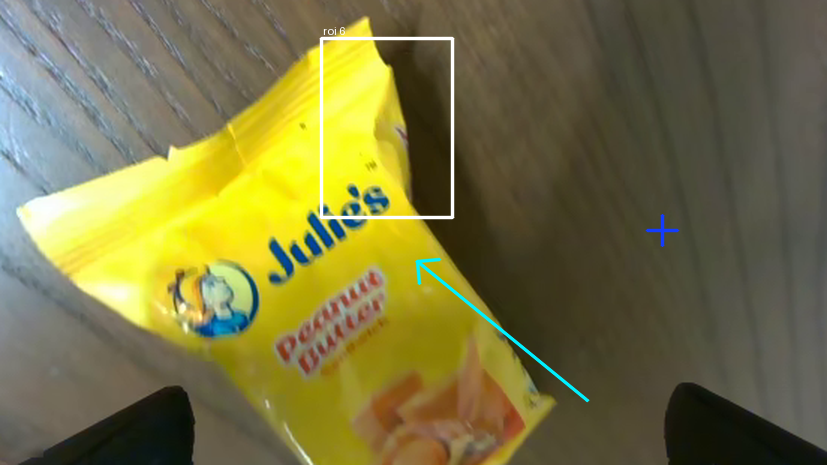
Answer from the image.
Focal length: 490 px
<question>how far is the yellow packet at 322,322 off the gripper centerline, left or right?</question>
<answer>0.7 inches left</answer>
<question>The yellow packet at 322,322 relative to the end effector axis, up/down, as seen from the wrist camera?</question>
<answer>0.9 inches up</answer>
